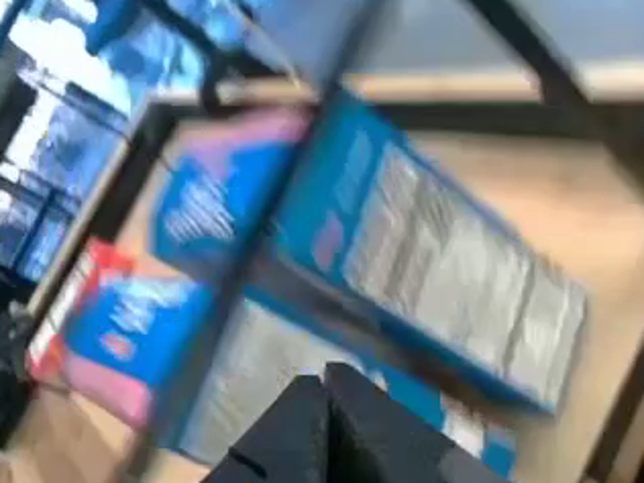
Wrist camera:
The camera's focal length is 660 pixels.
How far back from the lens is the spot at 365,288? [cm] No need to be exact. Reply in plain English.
Measured from the camera, the spot at 365,288 is 17cm away.
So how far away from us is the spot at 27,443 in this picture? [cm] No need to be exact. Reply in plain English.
From the viewpoint of this photo, the spot at 27,443 is 64cm away.
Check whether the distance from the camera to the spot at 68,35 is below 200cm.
No.
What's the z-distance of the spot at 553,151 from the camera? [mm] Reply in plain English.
The spot at 553,151 appears at a camera distance of 326mm.
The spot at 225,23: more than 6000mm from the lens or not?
No.
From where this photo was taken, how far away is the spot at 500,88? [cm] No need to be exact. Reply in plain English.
From the viewpoint of this photo, the spot at 500,88 is 36cm away.
